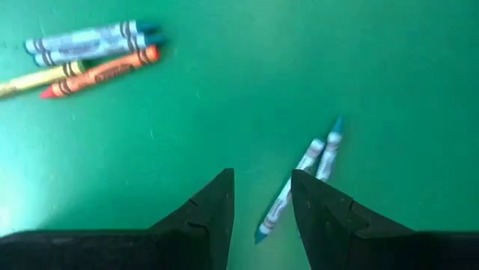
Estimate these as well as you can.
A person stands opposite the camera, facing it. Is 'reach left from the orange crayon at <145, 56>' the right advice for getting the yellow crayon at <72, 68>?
no

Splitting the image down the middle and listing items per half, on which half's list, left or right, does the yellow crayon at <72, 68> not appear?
right

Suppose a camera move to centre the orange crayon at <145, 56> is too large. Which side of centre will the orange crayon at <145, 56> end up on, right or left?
right

